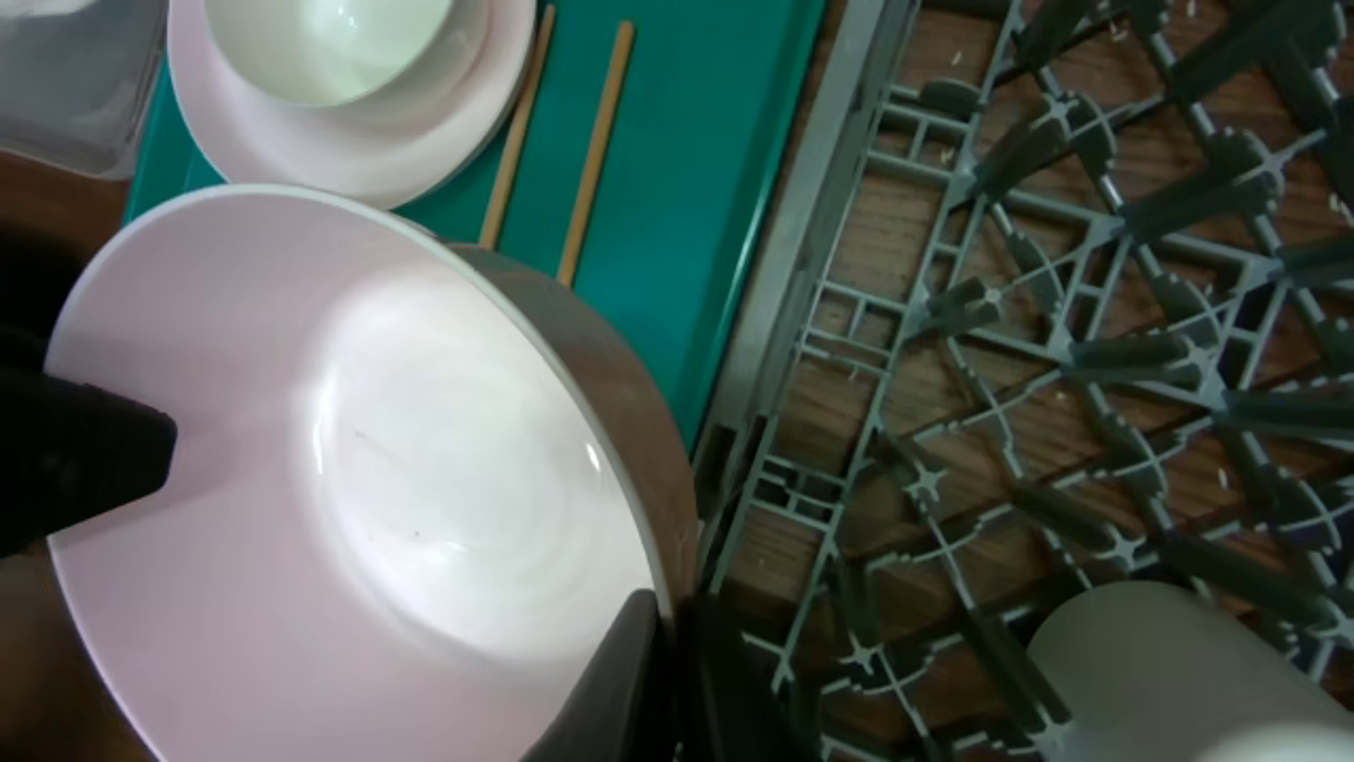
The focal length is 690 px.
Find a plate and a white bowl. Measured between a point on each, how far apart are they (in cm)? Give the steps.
Plate: pixel (364, 155), depth: about 31.8 cm
White bowl: pixel (322, 51), depth: about 32.3 cm
Offset in the image plane: about 5.6 cm
Depth offset = 32.3 - 31.8 = 0.5 cm
Distance = sqrt(offset in the image plane^2 + depth offset^2) = sqrt(5.6^2 + 0.5^2) = 5.6 cm
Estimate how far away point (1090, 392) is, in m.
0.25
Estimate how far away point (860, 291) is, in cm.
26.3
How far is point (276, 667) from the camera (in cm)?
14.4
